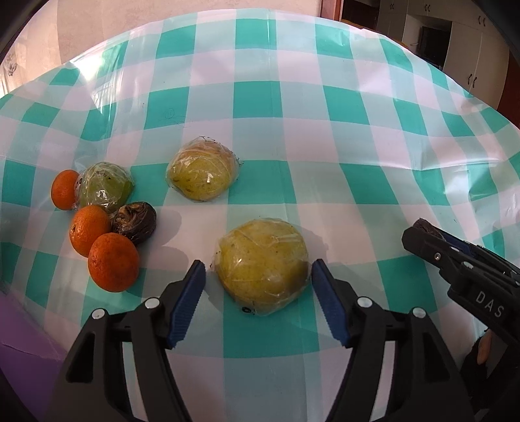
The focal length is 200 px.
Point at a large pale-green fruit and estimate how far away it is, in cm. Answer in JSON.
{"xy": [262, 258], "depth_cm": 10.0}
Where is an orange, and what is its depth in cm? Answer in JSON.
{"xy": [112, 257], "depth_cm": 9.4}
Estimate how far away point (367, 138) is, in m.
0.209
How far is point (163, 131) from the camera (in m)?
0.206
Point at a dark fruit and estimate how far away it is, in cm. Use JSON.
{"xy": [134, 220], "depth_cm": 12.4}
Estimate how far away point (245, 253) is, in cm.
10.3
